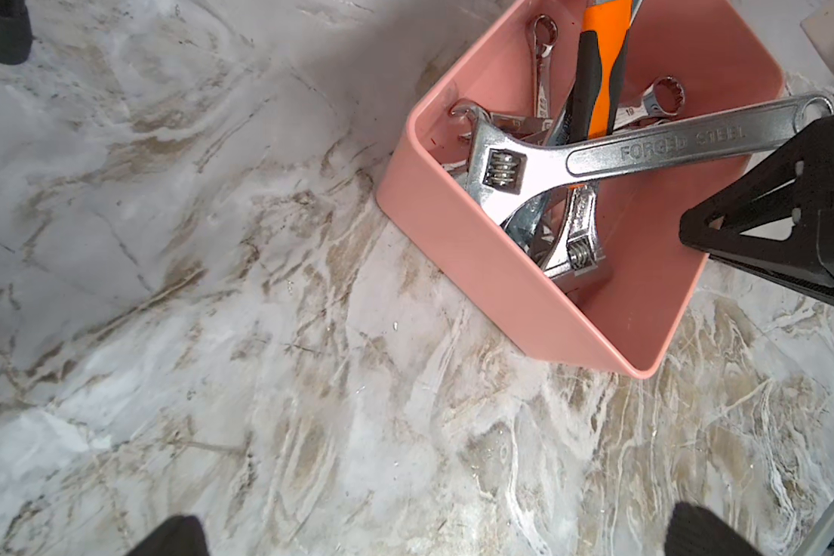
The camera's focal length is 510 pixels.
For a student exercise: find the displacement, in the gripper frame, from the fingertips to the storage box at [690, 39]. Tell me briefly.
Approximately 16.6cm right, 5.2cm up and 29.4cm forward.

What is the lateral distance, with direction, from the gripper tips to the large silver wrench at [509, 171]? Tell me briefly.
It's 3.7cm right.

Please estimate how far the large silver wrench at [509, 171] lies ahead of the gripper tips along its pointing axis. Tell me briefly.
19.5cm ahead.

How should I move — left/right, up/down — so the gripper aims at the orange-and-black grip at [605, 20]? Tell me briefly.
9.0cm right and 6.7cm up, roughly.

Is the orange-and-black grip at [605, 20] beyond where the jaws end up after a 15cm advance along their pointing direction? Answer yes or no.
yes

